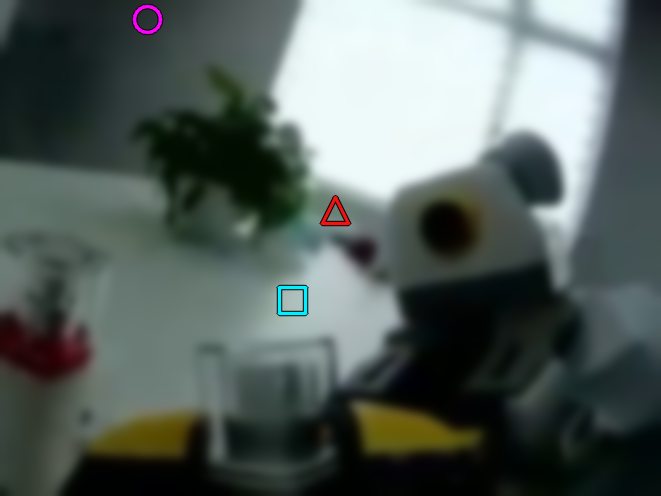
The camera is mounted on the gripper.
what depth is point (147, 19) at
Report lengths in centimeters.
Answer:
about 263 centimeters
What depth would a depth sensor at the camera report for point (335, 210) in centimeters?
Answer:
about 245 centimeters
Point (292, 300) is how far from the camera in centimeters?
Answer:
about 80 centimeters
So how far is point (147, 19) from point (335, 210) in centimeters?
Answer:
about 174 centimeters
